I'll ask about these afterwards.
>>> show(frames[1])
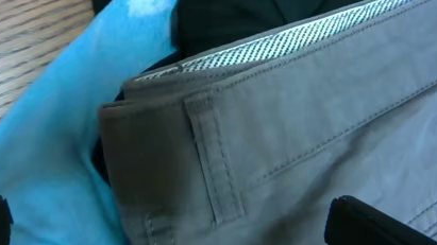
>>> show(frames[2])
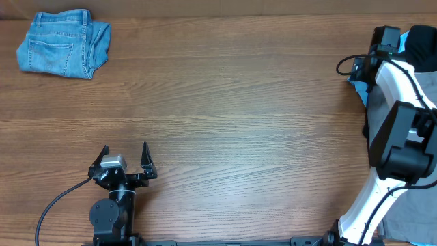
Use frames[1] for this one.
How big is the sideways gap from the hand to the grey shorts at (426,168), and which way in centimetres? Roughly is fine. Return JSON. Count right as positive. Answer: {"right_cm": 11}
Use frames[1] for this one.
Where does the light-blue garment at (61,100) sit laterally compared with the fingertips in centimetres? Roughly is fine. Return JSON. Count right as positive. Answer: {"right_cm": -4}
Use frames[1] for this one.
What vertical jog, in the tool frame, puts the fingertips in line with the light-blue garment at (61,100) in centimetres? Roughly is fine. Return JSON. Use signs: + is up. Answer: {"up_cm": 1}
